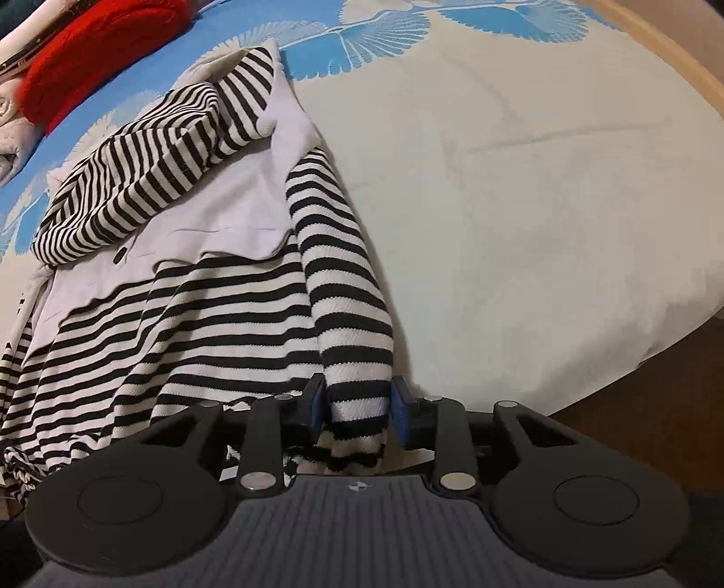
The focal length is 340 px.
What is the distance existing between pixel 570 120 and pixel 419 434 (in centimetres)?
31.0

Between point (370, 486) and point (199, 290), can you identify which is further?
point (199, 290)

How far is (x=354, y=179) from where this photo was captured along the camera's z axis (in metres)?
0.246

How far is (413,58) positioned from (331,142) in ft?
0.549

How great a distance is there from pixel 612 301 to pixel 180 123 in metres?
0.385

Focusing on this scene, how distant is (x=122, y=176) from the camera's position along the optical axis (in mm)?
267

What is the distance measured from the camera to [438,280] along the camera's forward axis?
203 mm

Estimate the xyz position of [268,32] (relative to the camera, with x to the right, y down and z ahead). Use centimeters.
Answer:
(-15.7, -45.7, 42.2)

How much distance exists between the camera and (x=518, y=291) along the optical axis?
7.52 inches

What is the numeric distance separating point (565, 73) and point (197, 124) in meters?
0.394

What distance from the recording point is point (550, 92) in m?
0.256

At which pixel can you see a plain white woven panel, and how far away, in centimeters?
(203,209), 25.6 centimeters

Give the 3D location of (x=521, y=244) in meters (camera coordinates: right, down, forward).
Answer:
(0.105, -0.038, 0.202)

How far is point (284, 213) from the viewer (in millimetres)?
234

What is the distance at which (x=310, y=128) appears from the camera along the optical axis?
0.262 metres

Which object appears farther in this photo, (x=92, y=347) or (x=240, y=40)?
(x=240, y=40)

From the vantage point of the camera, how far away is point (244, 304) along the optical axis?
0.684ft

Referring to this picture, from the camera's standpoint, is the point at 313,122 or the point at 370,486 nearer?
the point at 370,486
